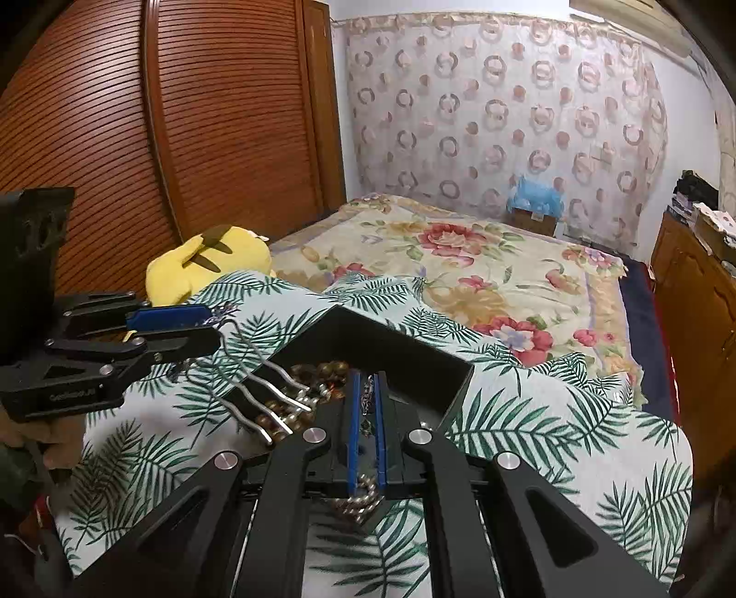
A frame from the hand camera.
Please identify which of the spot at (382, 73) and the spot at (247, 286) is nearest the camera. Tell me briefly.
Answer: The nearer one is the spot at (247, 286).
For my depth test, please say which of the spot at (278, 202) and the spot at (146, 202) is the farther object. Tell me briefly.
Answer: the spot at (278, 202)
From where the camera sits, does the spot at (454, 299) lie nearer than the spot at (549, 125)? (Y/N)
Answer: Y
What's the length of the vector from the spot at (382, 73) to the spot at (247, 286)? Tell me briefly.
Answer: They're about 202.4 centimeters apart.
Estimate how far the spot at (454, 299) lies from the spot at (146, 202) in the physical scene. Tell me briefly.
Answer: Approximately 98.2 centimeters.
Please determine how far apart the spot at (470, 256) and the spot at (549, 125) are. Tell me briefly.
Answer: About 126.0 centimeters apart.
